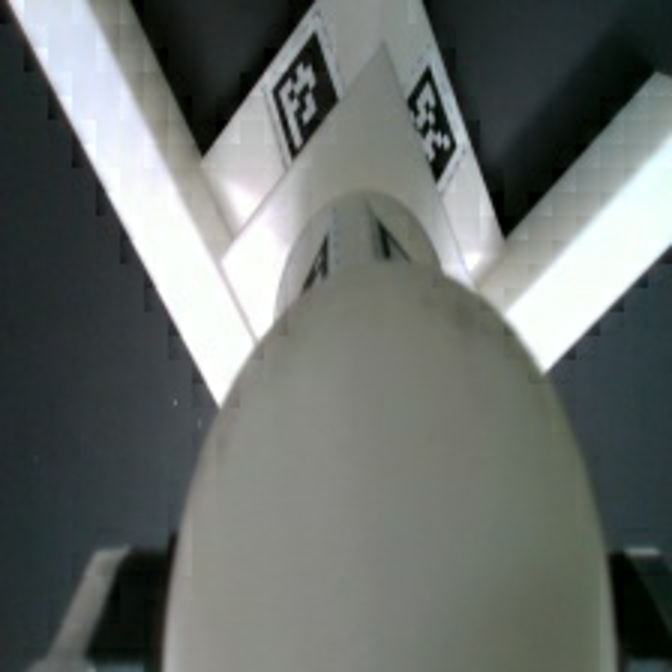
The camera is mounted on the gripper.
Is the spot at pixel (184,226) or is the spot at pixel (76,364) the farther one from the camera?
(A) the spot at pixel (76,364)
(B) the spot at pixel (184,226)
(A) the spot at pixel (76,364)

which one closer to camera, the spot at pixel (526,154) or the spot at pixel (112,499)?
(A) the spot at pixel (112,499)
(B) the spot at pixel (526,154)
(B) the spot at pixel (526,154)

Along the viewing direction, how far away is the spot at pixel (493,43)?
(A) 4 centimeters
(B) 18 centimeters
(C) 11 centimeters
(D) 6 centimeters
(B) 18 centimeters

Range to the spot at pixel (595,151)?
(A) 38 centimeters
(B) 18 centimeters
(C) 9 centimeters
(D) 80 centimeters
(B) 18 centimeters

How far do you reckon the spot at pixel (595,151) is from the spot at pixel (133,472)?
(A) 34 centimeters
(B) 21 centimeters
(B) 21 centimeters

